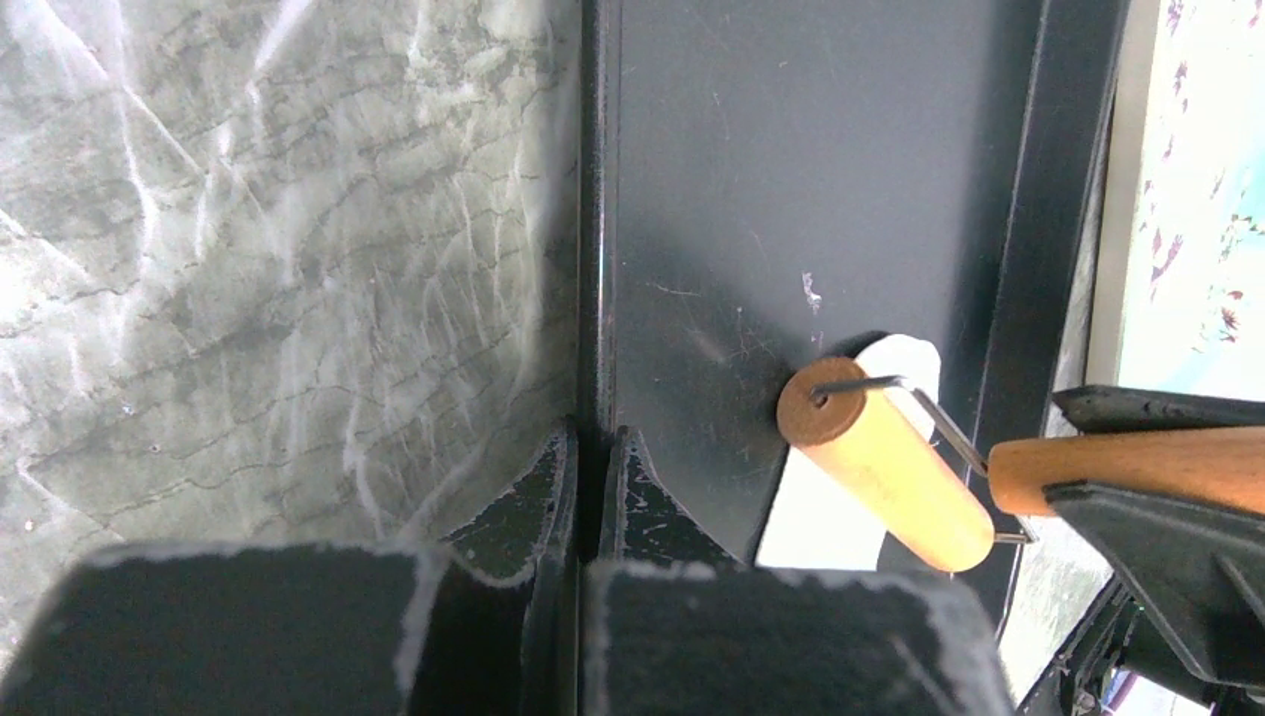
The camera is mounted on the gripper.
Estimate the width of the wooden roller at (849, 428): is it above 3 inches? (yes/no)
no
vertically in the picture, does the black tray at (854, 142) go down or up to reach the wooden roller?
down
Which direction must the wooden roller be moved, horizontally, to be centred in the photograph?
left
